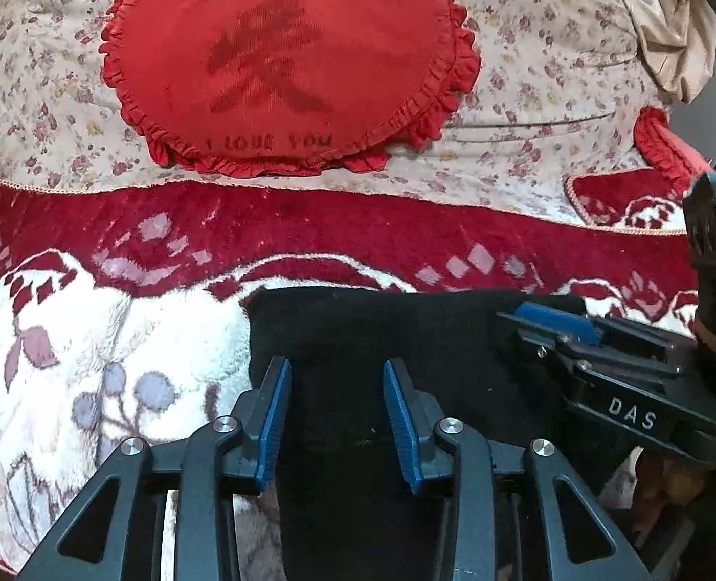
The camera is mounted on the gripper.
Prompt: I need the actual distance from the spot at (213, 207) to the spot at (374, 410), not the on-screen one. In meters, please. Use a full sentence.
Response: From the spot at (213, 207) to the spot at (374, 410) it is 0.204 m.

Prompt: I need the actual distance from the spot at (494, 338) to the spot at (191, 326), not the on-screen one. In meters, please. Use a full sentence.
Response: From the spot at (494, 338) to the spot at (191, 326) it is 0.174 m.

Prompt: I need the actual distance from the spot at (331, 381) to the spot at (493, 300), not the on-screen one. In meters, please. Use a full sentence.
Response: From the spot at (331, 381) to the spot at (493, 300) it is 0.103 m.

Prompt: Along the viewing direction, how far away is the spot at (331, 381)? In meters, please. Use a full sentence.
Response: The depth of the spot at (331, 381) is 0.130 m.

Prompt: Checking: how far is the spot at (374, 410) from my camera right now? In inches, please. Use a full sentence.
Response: Seen from the camera, the spot at (374, 410) lies at a depth of 4.9 in.

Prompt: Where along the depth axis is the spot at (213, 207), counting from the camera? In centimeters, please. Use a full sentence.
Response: The spot at (213, 207) appears at a camera distance of 23.3 cm.

